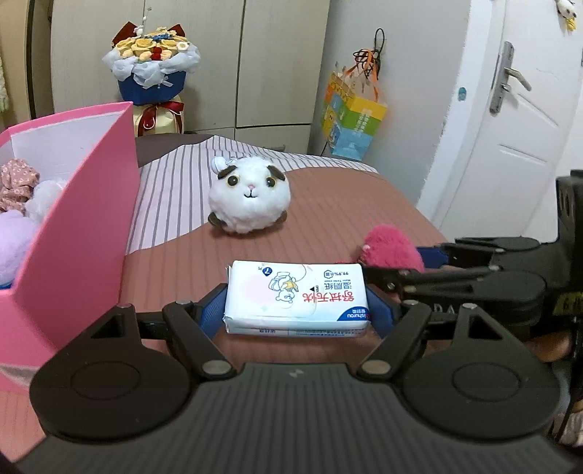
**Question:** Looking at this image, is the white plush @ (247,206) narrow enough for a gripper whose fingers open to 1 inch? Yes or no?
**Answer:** no

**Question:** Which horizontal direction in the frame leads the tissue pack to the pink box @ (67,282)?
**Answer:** left

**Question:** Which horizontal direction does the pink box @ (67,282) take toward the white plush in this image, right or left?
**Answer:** right

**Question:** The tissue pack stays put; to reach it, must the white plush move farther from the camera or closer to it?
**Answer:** closer

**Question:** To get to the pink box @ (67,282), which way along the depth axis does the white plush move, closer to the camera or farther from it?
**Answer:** closer

